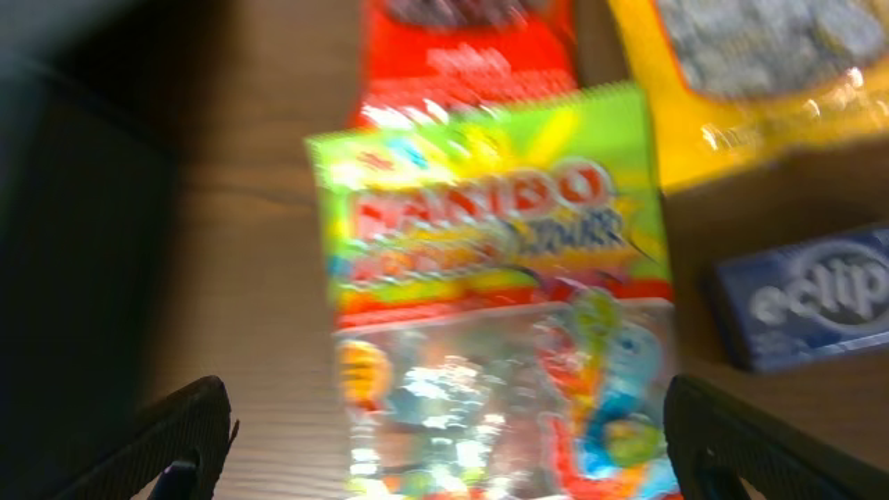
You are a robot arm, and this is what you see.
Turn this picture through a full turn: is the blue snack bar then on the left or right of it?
Right.
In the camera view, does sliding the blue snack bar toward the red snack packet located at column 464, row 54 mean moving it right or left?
Left.
